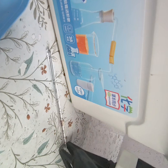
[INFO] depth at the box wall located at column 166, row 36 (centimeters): 14.4
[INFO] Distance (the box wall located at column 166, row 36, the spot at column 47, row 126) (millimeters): 193
